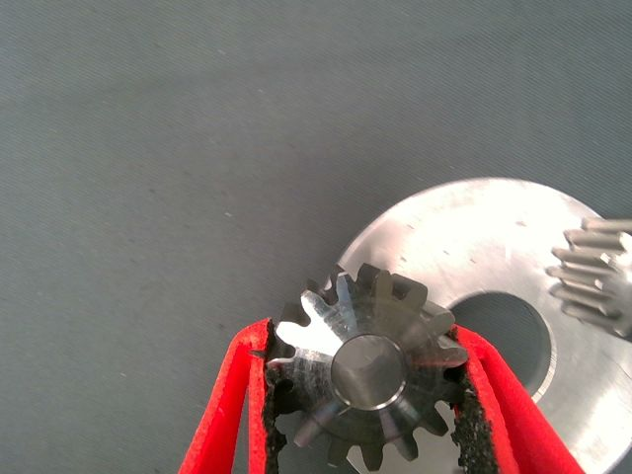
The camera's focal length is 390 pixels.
From this vantage point, how far off is the spot at pixel (253, 85)?
(1) 4.0 centimetres
(2) 28.9 centimetres
(3) 7.7 centimetres
(4) 14.9 centimetres
4
Camera-wise, the plate at pixel (474, 247) or the smaller gear at pixel (342, 325), which is closer?
(1) the smaller gear
(2) the plate
1
At what distance from the camera does the spot at pixel (367, 442) appear?
(1) 14.0 centimetres
(2) 4.2 centimetres
(3) 7.7 centimetres
3
I'd like the distance from the camera to the spot at pixel (296, 60).
(1) 5.0 centimetres
(2) 8.7 centimetres
(3) 15.0 centimetres
3
